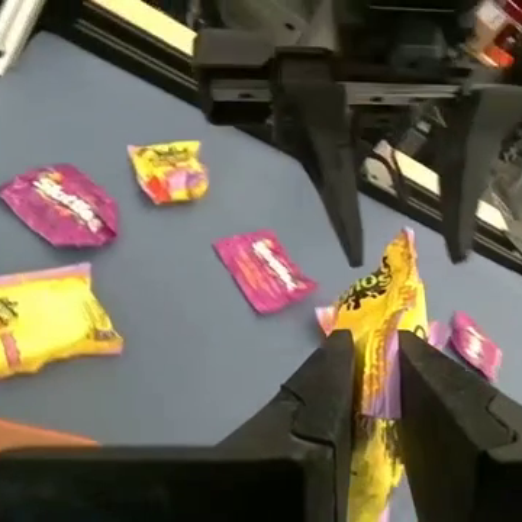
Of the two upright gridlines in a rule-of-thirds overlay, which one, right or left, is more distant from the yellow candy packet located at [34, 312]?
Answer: right
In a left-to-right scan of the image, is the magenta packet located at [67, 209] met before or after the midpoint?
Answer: before
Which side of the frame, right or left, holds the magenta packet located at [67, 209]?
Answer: left
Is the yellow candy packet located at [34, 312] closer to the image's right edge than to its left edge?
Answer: no
